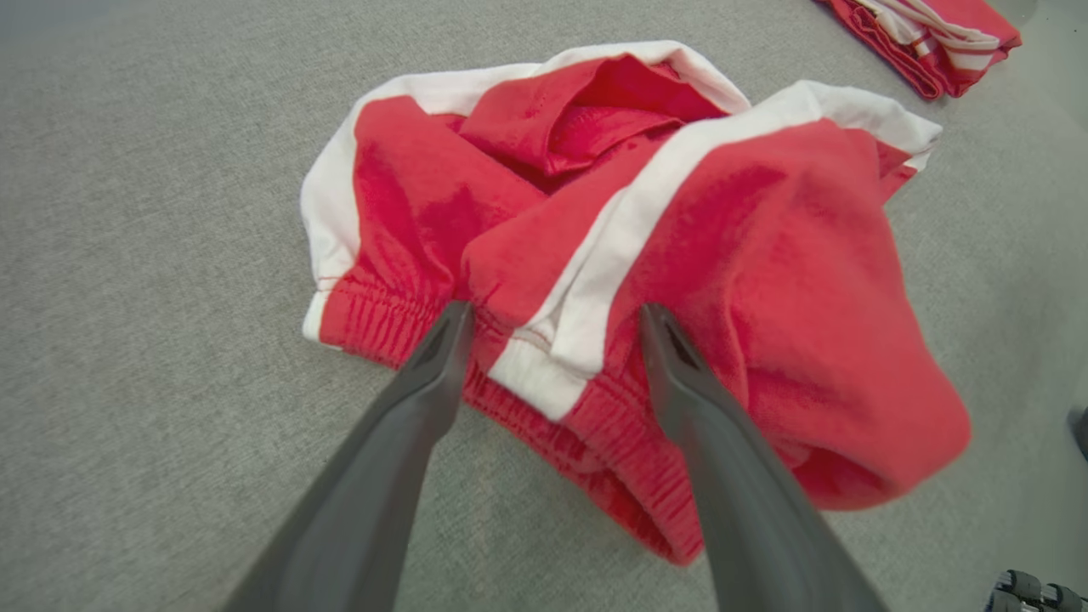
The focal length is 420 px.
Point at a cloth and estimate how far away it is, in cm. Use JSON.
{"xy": [942, 39], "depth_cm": 25.6}
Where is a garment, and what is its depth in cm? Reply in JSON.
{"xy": [575, 188], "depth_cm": 10.7}
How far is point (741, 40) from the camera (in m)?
0.25
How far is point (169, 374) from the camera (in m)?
0.12
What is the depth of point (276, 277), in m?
0.14
